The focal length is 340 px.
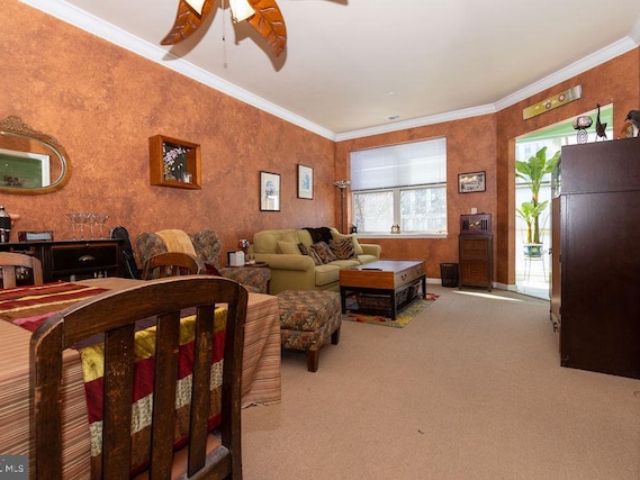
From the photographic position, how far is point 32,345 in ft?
1.37

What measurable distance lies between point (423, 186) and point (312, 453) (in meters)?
5.37

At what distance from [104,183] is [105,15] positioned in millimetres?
1450

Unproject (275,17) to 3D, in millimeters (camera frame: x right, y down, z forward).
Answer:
(-278, -1361, 2083)

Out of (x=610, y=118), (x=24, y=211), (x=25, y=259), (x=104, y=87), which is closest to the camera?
(x=25, y=259)

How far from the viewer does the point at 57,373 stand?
0.44 m

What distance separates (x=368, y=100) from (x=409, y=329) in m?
3.41

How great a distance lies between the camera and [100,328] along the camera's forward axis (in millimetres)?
482

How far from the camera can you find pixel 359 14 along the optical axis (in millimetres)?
3035

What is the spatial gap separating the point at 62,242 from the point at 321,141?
16.1 feet

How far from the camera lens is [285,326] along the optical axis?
2.55 m

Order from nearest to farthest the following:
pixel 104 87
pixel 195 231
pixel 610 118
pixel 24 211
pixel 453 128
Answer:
pixel 24 211 < pixel 104 87 < pixel 195 231 < pixel 610 118 < pixel 453 128

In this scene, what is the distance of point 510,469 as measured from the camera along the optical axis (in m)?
1.53

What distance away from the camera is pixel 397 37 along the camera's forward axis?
3.43 metres

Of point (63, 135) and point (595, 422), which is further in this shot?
point (63, 135)

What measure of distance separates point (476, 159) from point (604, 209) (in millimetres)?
3444

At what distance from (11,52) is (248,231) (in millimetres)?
2897

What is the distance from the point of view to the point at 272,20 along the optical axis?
2112 mm

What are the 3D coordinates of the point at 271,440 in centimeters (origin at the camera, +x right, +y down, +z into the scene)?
(-25, 103, 175)

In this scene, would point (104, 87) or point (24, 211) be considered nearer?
point (24, 211)

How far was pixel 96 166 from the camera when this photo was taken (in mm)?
2999

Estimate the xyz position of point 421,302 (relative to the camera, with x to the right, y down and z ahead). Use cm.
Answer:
(133, 83, 455)
